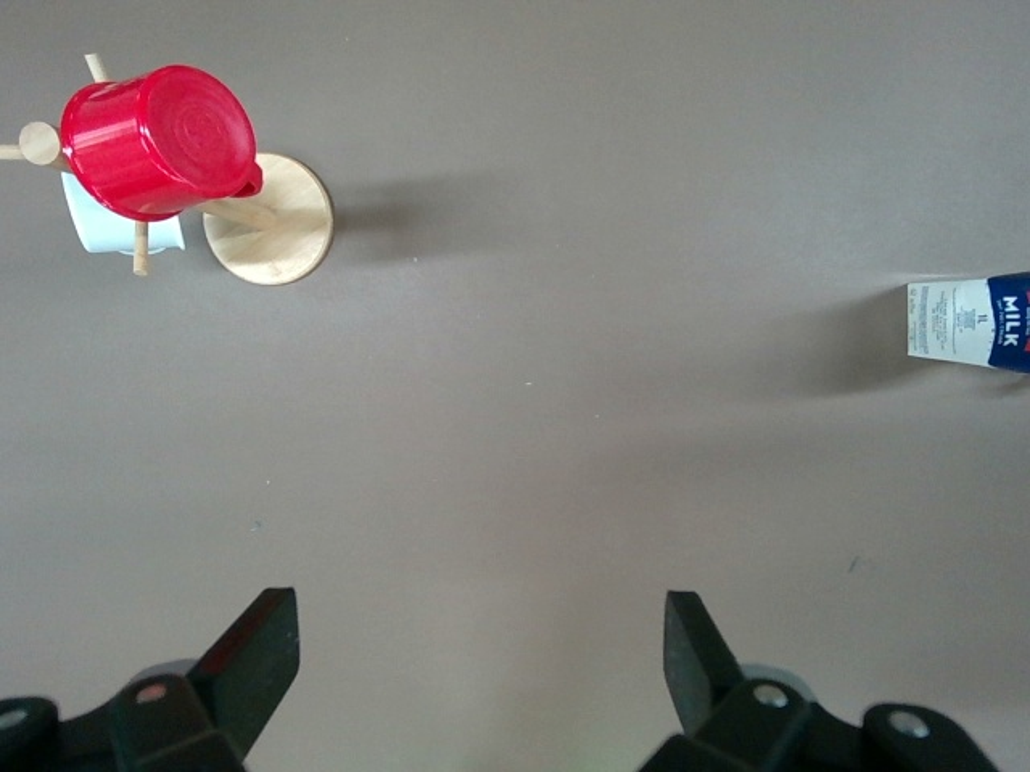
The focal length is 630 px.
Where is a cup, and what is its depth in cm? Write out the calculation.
Pixel: (158, 143)
Endpoints: (69, 166), (248, 121)
Span in pixels = √((248 - 69)² + (166 - 121)²) = 185 px
Physical span ≈ 9.6 cm
Depth = focal length · physical span / span in pixels = 630 · 9.6 / 185 = 32.7 cm
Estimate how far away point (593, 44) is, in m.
0.58
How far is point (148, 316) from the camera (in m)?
0.62
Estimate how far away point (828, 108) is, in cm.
58.3
